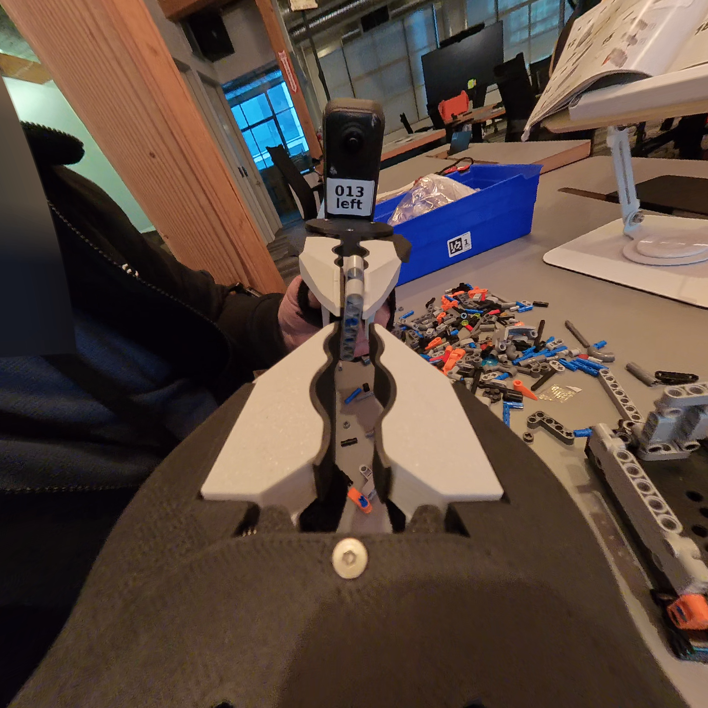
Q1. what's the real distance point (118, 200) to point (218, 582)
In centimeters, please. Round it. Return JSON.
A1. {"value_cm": 334}

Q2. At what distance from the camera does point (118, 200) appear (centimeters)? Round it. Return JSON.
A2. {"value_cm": 245}

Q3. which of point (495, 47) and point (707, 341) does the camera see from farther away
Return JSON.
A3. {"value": "point (495, 47)"}

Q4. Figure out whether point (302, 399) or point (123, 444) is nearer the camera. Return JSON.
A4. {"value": "point (302, 399)"}

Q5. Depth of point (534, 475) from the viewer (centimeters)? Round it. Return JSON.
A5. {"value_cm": 7}

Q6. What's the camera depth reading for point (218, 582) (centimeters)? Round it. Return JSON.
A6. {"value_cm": 5}

